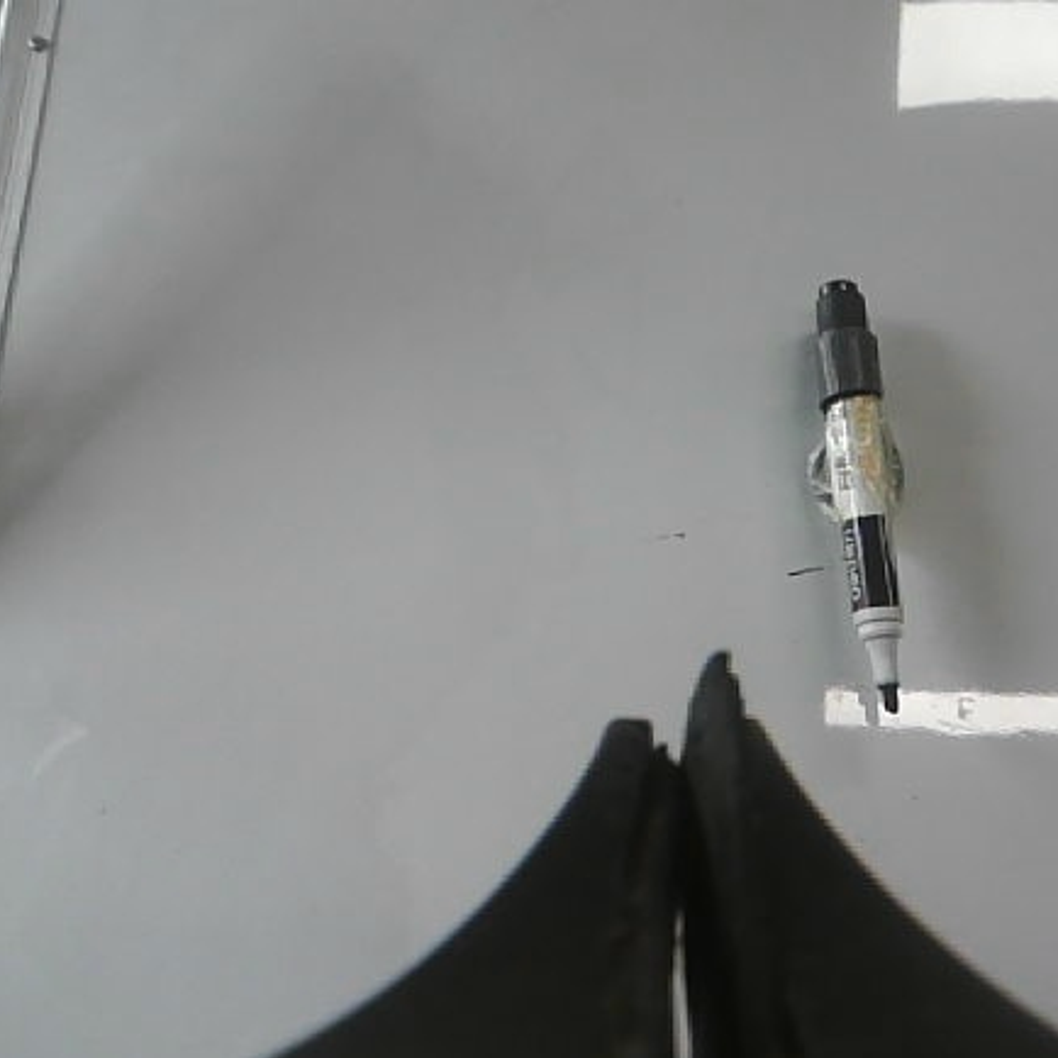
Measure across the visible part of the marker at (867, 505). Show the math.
Actual size ≈ 13.6 cm
Endpoints: (839, 280), (893, 710)
Apparent size = √((893 − 839)² + (710 − 280)²) = 433 px
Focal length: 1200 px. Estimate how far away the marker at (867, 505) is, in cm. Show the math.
Depth = focal length × actual size ÷ apparent size = 1200 × 13.6 ÷ 433 = 37.7 cm
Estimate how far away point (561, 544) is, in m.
0.388
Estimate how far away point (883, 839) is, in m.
0.368
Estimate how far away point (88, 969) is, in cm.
36.2
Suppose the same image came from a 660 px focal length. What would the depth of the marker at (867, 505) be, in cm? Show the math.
Depth = focal length × actual size ÷ apparent size = 660 × 13.6 ÷ 433 = 20.7 cm
